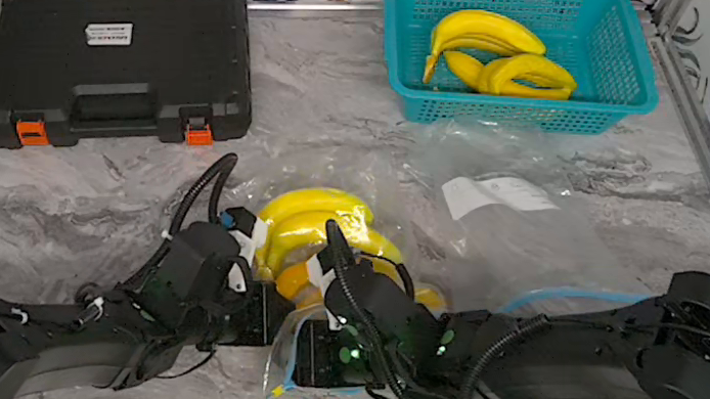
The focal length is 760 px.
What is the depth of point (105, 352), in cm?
56.9
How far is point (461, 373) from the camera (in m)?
0.63
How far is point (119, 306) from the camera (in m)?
0.68
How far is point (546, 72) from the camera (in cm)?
107.2
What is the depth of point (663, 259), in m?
0.97
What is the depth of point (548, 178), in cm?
101.3
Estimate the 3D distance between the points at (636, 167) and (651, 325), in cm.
60.9
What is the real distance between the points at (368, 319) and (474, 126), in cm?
44.0
